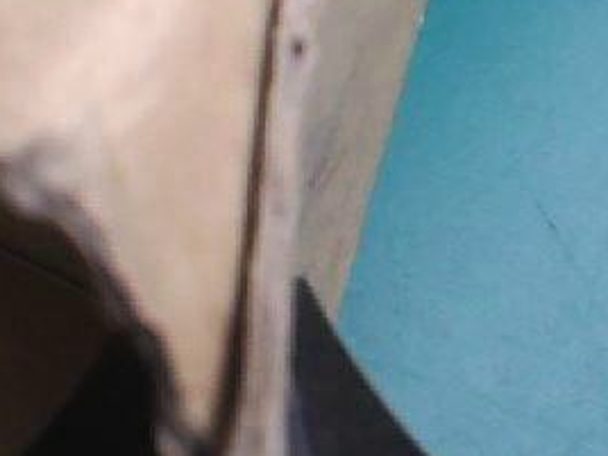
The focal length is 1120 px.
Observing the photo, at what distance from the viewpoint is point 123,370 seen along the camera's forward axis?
0.321 feet

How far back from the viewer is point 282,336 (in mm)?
106

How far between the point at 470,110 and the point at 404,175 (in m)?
0.03

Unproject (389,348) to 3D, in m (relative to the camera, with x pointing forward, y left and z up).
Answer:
(0.278, -0.020, -0.028)

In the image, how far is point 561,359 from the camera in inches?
11.11

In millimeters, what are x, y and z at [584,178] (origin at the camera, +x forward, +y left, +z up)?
(305, -74, 14)

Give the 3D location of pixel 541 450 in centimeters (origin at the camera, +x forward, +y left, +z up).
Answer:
(27.2, -5.3, -4.9)

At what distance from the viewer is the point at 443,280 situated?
28.7 cm

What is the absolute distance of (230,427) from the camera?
95mm

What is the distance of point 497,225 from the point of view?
0.30 meters

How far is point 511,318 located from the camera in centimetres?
28.5

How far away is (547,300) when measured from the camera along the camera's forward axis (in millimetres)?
288

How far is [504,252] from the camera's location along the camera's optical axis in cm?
29.3

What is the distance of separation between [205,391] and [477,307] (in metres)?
0.20
